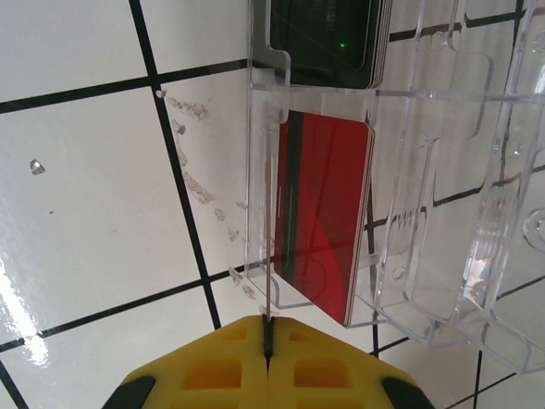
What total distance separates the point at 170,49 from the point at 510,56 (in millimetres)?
191

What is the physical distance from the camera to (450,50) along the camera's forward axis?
19.6 cm

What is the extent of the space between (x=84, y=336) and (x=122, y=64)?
5.01 inches

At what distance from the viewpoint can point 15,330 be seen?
0.527ft

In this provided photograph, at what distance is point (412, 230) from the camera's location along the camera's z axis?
0.753ft

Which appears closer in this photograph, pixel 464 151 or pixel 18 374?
pixel 18 374

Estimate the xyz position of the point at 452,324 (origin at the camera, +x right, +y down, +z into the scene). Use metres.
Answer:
(0.134, 0.090, 0.276)

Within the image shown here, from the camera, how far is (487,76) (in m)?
0.210

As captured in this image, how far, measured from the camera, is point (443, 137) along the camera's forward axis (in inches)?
8.41

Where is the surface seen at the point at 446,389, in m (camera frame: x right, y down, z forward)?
(0.144, 0.152, 0.303)

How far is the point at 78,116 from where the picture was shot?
0.467 ft

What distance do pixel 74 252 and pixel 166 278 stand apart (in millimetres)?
44

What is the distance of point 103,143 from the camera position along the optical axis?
14.9 cm

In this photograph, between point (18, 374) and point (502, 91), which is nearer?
point (18, 374)

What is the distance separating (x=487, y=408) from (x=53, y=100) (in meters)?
0.414

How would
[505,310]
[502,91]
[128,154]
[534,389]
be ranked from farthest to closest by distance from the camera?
[534,389] → [505,310] → [502,91] → [128,154]

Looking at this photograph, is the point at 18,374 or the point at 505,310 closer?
the point at 18,374

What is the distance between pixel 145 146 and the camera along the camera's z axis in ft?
0.510

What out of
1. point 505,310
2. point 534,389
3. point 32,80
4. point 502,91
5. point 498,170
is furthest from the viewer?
point 534,389

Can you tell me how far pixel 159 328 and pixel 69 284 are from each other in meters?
0.050

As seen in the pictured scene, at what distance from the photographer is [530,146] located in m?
0.243

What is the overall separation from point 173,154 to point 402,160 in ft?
0.414

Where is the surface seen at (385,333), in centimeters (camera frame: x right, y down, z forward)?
(7.7, 8.9, 25.3)
